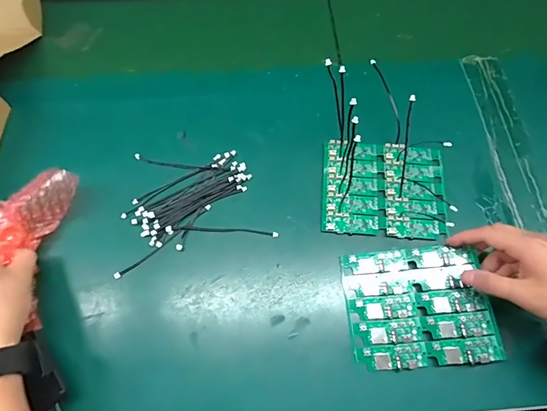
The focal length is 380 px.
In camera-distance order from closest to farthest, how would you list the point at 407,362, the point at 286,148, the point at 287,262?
the point at 407,362
the point at 287,262
the point at 286,148

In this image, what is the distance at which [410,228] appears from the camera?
44.1 centimetres

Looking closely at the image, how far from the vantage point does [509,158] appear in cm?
48.1

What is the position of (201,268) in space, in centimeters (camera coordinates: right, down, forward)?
(-8.1, 7.1, 43.7)

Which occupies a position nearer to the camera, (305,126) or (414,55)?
(305,126)

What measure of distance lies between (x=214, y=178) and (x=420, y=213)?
9.91 inches

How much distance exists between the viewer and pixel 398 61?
0.565 meters

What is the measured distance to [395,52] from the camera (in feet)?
1.867

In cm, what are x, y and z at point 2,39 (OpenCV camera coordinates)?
(-39.3, -24.1, 55.5)

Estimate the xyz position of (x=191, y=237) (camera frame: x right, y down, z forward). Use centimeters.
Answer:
(-9.5, 3.7, 44.6)

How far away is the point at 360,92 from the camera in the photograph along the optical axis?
1.776 feet

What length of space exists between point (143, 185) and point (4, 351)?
216 mm

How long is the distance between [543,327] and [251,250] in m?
0.311

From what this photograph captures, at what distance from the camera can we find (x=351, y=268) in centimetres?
43.1

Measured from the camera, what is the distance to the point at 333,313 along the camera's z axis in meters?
0.414

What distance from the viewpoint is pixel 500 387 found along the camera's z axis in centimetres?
39.8

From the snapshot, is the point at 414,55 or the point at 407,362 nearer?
the point at 407,362

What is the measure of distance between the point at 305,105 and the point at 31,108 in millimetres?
363

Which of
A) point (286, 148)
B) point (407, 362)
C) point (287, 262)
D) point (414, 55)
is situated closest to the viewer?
point (407, 362)

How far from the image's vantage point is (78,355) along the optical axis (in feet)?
1.314

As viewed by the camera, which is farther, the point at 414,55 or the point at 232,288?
the point at 414,55

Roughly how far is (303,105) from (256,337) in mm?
304

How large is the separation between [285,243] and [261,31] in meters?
0.363
